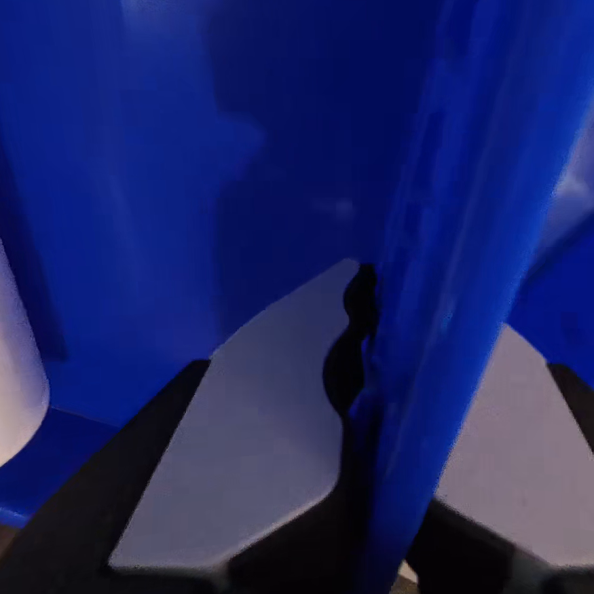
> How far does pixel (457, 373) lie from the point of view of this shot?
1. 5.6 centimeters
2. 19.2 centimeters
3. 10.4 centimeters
1
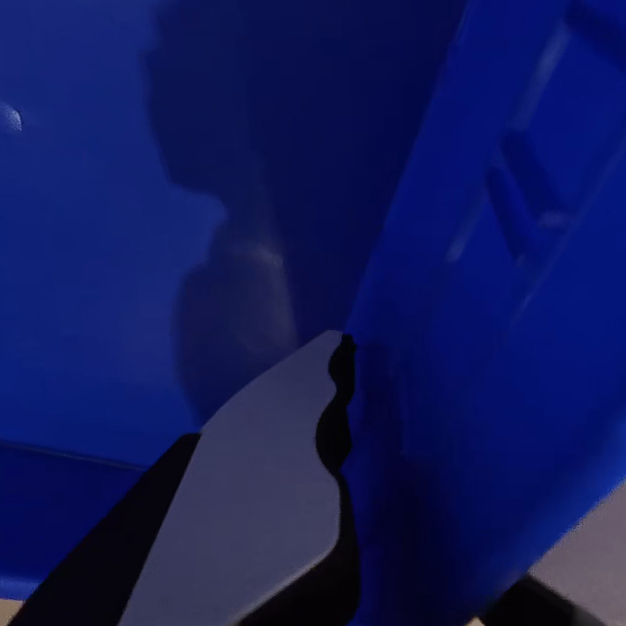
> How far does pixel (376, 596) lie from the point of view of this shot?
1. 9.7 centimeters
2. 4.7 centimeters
1
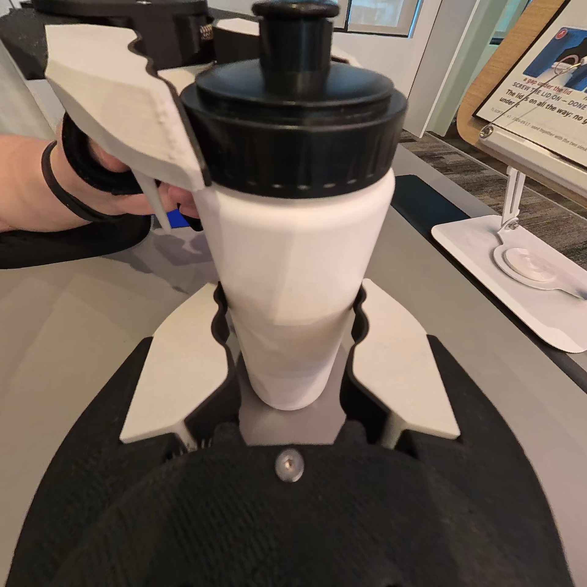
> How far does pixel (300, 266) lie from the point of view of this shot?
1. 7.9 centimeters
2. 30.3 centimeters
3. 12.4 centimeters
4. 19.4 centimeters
1
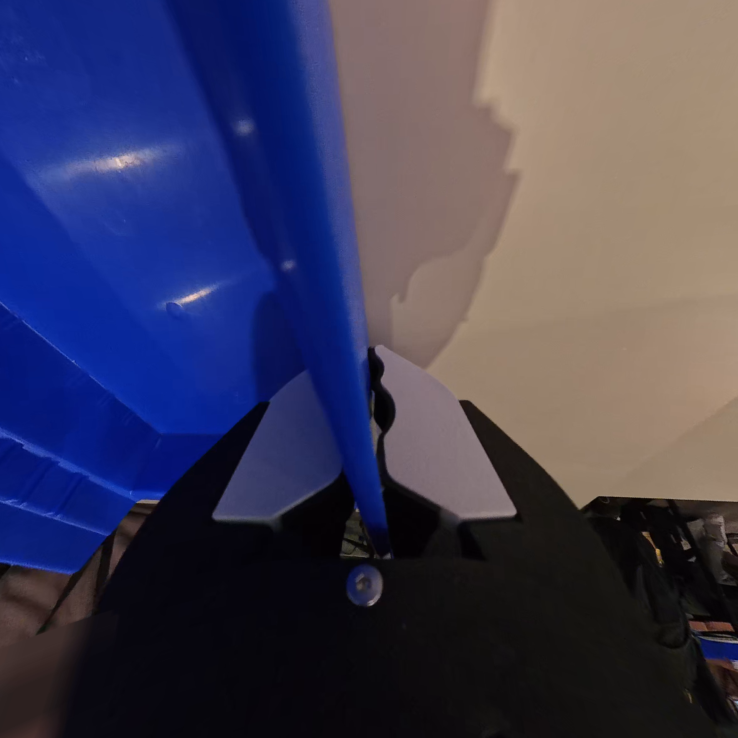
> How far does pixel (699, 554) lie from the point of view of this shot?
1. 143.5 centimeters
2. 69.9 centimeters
1
